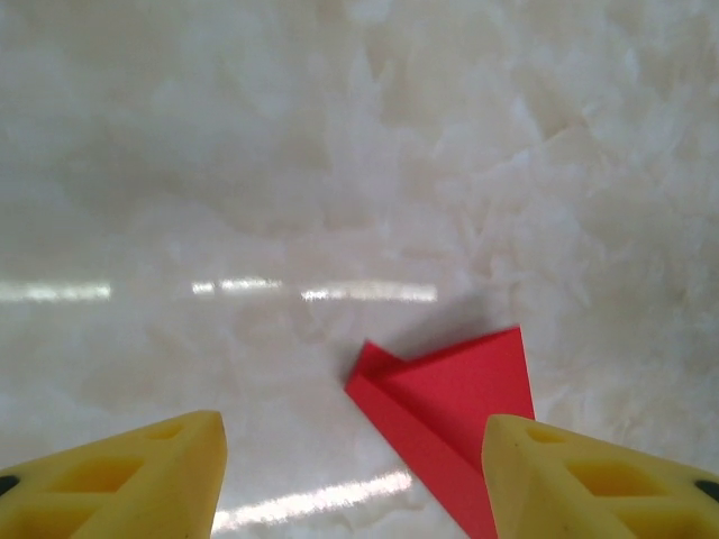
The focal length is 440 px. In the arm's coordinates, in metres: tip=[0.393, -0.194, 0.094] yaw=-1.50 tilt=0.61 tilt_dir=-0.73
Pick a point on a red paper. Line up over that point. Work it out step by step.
Red paper: pixel (433, 403)
Going straight down, the gripper lands at: (256, 354)
Error right in the picture ≈ 0.069 m
Error up in the picture ≈ -0.024 m
Picture right, in the arm's axes = (cos(yaw), sin(yaw)) = (cos(-1.50), sin(-1.50)) = (0.071, -0.997)
Picture up, in the arm's axes = (-sin(yaw), cos(yaw)) = (0.997, 0.071)
Move = error right × picture right + error up × picture up = 0.069 × (0.071, -0.997) + (-0.024) × (0.997, 0.071) = (-0.019, -0.070) m
Target = tip + move = (0.393, -0.194) + (-0.019, -0.070) = (0.374, -0.264) m
Length of the move = √((-0.019)² + (-0.070)²) = 0.073 m
Lined up already (within 0.02 m)? 0.073 ≥ 0.02, so no
